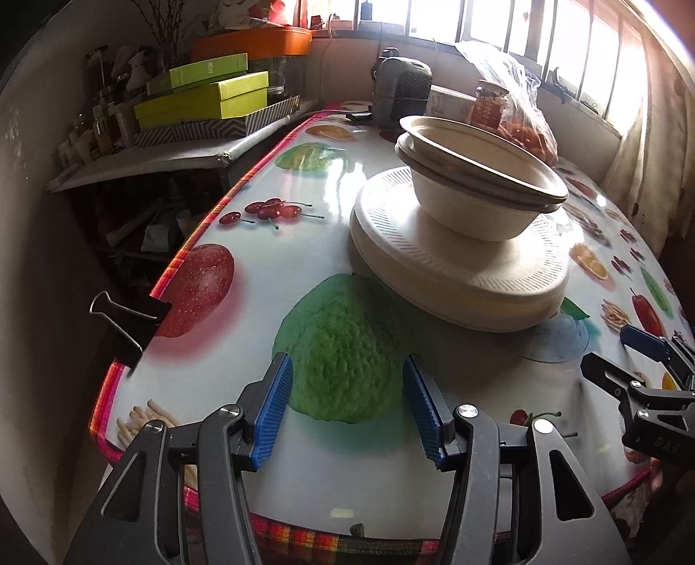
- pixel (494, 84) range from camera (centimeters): 32.2
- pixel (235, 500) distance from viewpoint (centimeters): 4.3
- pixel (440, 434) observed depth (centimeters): 6.9
